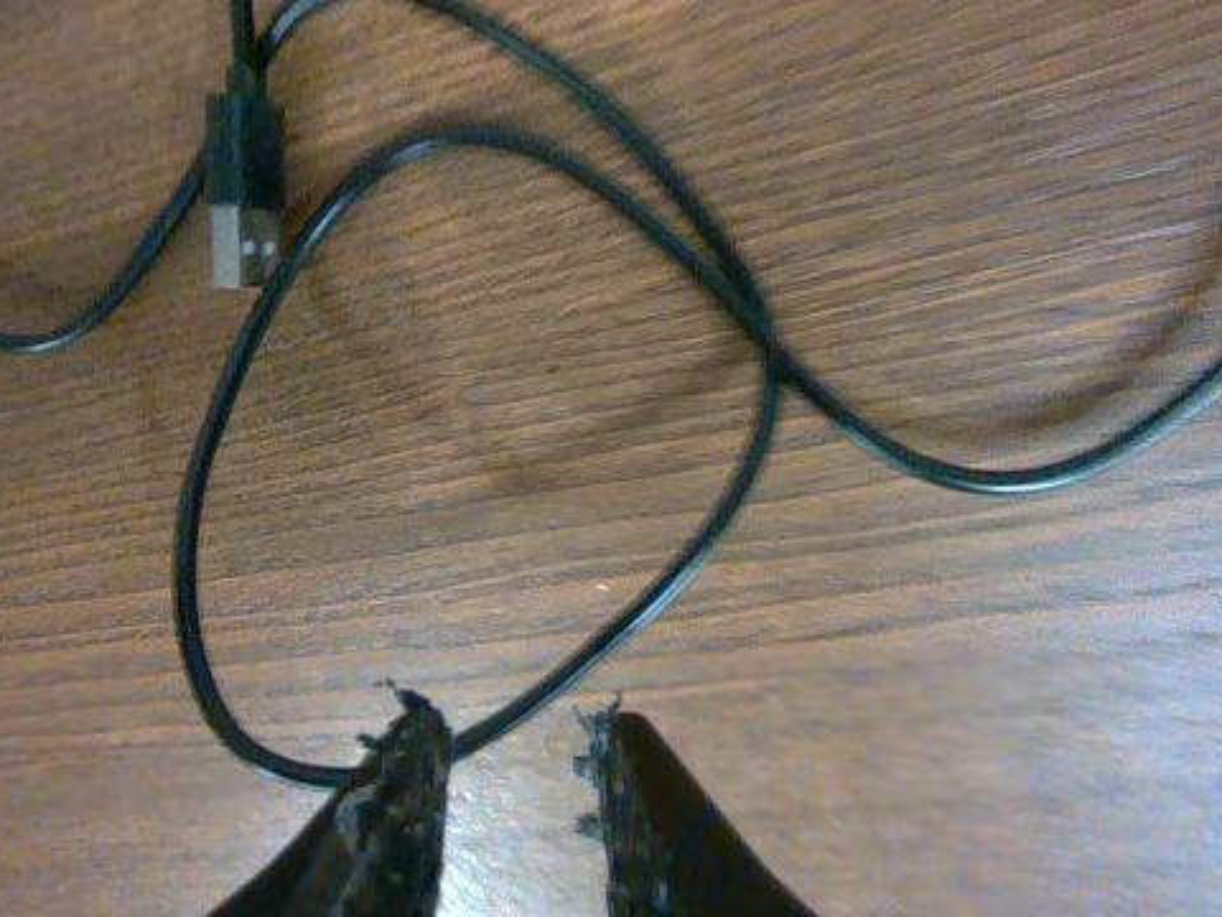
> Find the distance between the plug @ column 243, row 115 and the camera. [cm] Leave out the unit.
13.1
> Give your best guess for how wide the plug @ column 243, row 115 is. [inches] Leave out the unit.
0.5
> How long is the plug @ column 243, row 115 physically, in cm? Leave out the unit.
3.6
